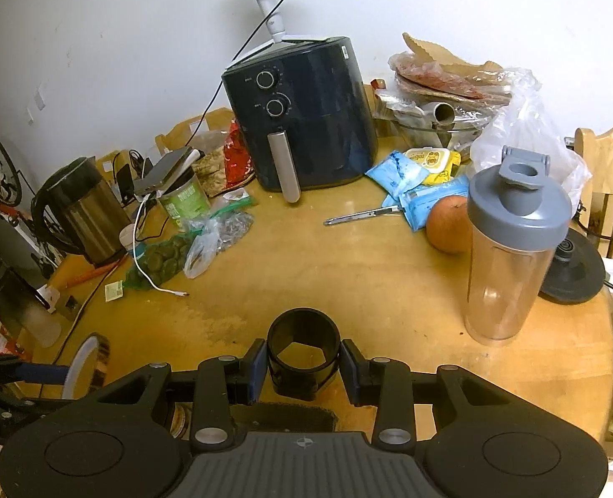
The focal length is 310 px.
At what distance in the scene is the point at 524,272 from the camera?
0.681ft

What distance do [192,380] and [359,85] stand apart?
1.991 feet

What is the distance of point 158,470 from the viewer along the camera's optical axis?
3.9 cm

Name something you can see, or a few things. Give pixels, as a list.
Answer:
- short black plastic tube (304, 350)
- clear grey-lidded shaker bottle (512, 252)

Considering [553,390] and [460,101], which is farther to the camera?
[460,101]

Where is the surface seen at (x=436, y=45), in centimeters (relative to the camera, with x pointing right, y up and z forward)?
(27.9, 44.7, 53.0)

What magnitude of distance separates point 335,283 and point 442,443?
375 mm

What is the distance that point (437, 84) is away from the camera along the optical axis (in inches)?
16.40

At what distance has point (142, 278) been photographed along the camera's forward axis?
52.5cm

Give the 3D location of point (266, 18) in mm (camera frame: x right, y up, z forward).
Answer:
(-74, 448, 479)

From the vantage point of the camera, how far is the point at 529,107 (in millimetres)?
374

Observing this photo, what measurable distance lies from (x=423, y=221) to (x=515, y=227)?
0.267 metres

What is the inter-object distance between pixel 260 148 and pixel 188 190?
173mm

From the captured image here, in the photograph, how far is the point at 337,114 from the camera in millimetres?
525

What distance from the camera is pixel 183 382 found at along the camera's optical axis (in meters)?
0.085

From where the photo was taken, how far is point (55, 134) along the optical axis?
115.5 cm

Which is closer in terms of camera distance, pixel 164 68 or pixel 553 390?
pixel 553 390

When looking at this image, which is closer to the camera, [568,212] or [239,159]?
[568,212]
